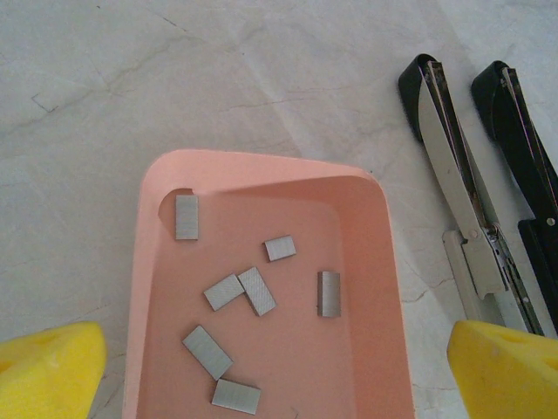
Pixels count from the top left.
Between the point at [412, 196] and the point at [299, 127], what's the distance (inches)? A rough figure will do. approximately 4 in
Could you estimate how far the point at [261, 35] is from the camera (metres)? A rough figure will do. approximately 0.25 m
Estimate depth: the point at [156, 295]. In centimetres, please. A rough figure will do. approximately 18 cm
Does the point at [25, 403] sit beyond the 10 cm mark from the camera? no
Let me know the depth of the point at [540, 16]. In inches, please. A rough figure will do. approximately 15 in
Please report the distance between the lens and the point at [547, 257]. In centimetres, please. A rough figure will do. approximately 27 cm
